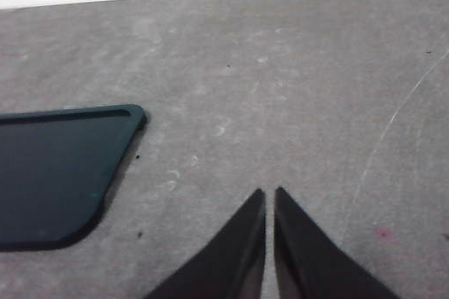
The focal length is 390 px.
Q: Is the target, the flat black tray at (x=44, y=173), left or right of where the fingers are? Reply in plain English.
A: Pretty sure it's left.
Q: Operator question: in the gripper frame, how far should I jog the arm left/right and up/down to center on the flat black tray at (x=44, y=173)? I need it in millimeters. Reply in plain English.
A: Shift 182mm left and 95mm down.
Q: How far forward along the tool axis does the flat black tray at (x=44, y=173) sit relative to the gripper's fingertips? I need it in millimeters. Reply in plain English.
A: 175mm forward.
